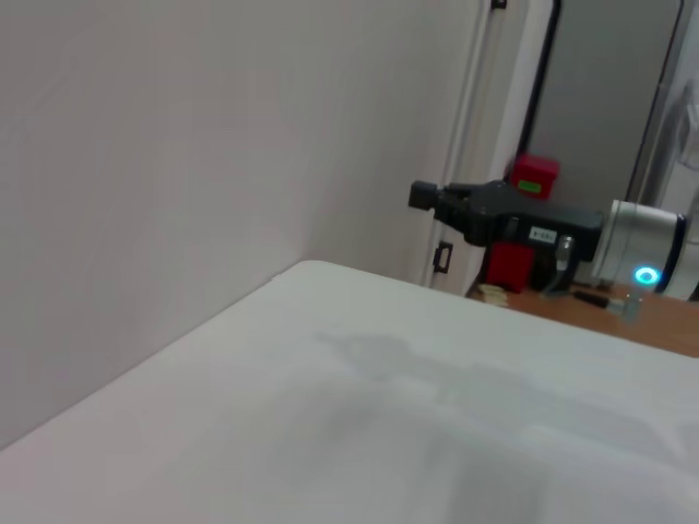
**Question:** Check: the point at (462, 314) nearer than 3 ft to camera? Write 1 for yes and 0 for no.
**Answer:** 1

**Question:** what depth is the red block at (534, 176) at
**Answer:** 9.2 ft

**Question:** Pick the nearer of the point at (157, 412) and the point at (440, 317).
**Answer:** the point at (157, 412)

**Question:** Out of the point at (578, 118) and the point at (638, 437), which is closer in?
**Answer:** the point at (638, 437)

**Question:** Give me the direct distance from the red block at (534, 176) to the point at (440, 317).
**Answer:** 7.4 ft

